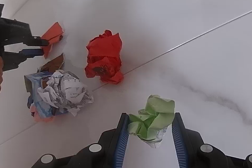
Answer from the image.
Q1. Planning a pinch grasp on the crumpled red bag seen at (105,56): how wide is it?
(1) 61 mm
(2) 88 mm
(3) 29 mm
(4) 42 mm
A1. 4

